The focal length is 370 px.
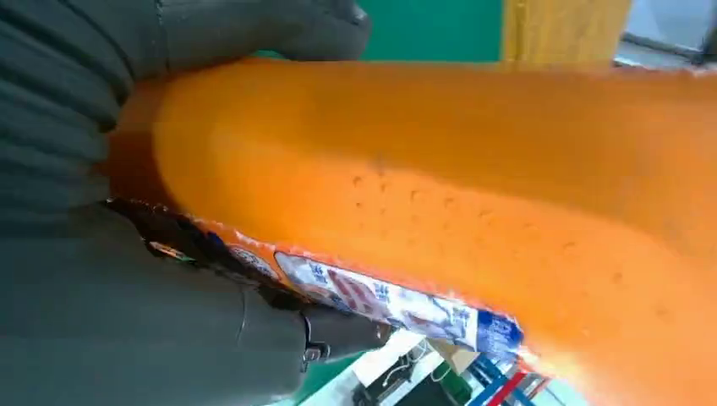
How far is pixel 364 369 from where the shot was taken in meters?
0.88

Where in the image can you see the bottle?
(465, 186)

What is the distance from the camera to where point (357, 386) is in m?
0.96

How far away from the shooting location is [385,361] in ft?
2.96
